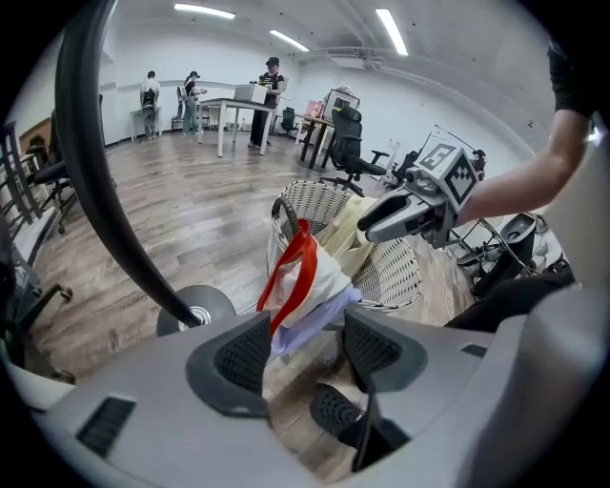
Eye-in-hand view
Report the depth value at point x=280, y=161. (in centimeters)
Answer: Roughly 199.7 centimeters.
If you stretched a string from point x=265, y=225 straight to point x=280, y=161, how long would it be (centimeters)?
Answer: Around 160.5 centimeters, point to point.
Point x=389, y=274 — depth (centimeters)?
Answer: Maybe 38.8 centimeters.
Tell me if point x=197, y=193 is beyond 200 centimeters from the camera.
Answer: No
